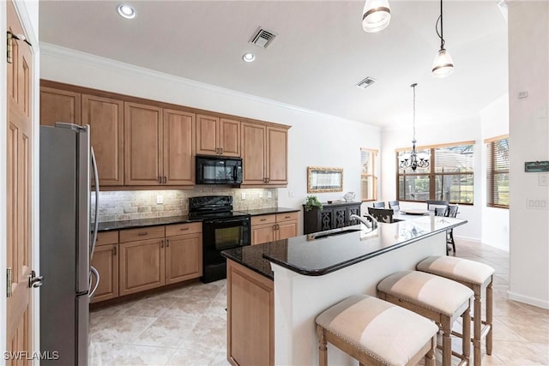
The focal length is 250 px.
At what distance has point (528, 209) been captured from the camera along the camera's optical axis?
9.41 ft

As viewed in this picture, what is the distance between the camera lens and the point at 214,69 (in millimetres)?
3705

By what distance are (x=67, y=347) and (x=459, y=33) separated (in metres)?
5.37

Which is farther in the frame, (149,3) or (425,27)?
(425,27)

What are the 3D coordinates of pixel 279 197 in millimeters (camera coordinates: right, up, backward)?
(94, -292, -5004)

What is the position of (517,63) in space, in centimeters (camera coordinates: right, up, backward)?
(285, 140, -293)

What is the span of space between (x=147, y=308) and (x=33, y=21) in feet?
8.89

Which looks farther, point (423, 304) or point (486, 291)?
point (486, 291)

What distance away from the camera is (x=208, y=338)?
2258 mm

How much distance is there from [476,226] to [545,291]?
3644mm

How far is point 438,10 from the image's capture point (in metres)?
3.02

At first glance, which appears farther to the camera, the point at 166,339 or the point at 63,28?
the point at 63,28

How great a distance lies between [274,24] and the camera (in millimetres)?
3000

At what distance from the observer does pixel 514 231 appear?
9.73 ft

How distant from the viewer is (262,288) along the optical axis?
1.47 meters

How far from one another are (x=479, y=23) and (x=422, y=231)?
319 centimetres

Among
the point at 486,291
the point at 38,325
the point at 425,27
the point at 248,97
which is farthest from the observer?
the point at 248,97

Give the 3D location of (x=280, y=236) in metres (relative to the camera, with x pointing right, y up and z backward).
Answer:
(0.10, -0.91, -4.29)

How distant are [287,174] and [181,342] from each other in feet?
11.2

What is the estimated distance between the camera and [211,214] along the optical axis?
12.5 feet

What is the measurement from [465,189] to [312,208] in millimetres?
4108

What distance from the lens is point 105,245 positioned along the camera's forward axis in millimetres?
2713

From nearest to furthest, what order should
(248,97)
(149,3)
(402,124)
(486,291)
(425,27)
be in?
1. (486,291)
2. (149,3)
3. (425,27)
4. (248,97)
5. (402,124)
